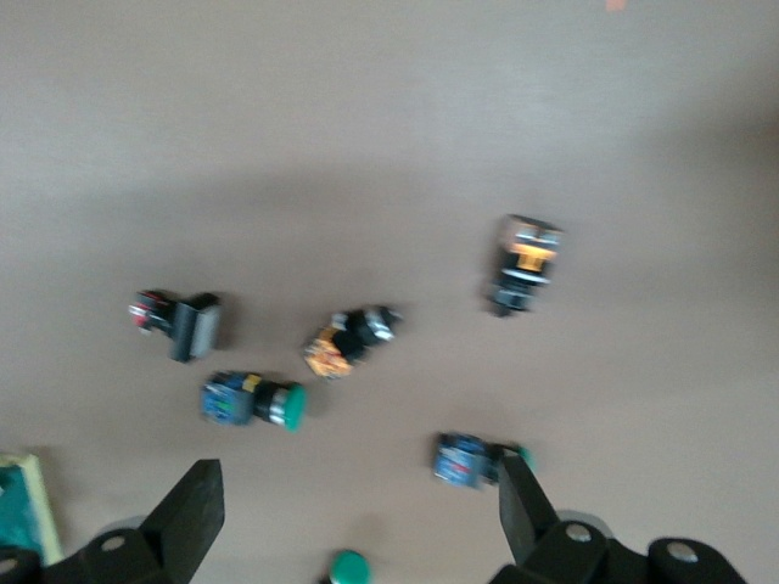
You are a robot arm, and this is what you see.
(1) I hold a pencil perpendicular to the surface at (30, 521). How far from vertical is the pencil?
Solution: about 73 degrees
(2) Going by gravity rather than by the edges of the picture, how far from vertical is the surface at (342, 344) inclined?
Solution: about 85 degrees
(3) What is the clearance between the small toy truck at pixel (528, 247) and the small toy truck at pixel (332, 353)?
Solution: about 70 millimeters
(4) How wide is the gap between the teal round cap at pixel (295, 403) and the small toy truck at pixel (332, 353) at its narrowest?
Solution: about 25 millimeters
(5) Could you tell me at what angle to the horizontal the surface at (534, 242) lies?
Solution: about 15 degrees
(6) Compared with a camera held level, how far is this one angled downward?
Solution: about 73 degrees
